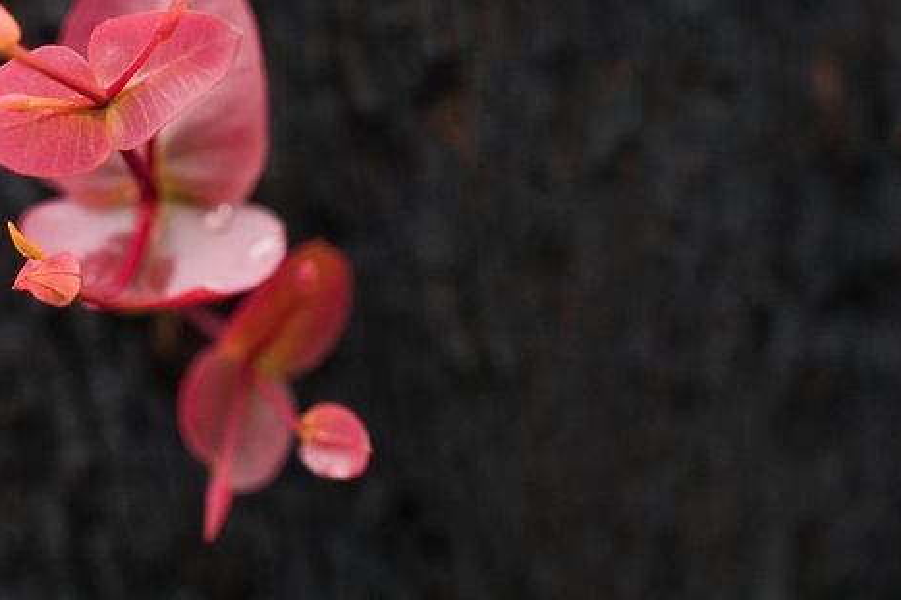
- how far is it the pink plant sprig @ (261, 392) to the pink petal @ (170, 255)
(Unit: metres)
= 0.03
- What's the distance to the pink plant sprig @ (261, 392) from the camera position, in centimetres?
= 29
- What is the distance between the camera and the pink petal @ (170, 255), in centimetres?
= 27
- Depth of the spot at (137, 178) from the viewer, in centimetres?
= 26
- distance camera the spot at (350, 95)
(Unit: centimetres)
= 31
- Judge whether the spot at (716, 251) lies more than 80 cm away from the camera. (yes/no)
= No.
